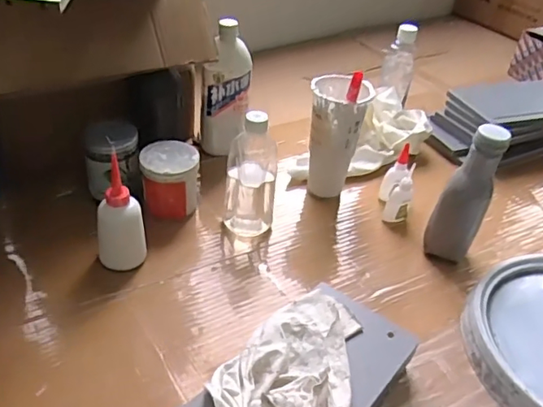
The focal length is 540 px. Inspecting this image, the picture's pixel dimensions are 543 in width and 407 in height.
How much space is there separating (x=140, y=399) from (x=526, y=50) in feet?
4.099

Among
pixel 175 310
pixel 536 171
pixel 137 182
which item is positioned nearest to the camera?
pixel 175 310

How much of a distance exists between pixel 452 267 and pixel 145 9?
23.09 inches

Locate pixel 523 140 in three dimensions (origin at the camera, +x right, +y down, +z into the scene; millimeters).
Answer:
(579, -145, 1314)

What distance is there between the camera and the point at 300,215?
930 millimetres

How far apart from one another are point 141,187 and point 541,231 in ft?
2.192

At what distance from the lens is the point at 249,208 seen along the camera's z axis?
2.502 ft

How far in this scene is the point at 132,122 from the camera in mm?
810

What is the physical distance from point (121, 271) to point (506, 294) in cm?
51.2

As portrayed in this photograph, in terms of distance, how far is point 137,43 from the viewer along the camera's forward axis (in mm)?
776

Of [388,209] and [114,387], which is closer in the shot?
[114,387]

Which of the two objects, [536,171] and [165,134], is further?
[536,171]

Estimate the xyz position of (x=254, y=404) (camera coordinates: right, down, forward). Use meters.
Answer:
(-0.015, 0.176, 0.475)

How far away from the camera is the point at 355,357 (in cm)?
58.8

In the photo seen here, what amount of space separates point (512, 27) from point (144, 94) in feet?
4.201

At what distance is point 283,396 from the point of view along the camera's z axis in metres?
0.480

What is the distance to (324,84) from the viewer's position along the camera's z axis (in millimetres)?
814

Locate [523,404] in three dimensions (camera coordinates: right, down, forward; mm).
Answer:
(265, 214, 598)

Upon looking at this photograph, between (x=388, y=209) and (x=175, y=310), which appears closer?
(x=175, y=310)

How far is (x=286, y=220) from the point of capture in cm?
93.4

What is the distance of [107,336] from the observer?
2.047ft

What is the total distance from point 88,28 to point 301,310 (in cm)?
48.1

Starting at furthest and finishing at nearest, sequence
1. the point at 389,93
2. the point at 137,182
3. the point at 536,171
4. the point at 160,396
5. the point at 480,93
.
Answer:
1. the point at 480,93
2. the point at 536,171
3. the point at 389,93
4. the point at 137,182
5. the point at 160,396
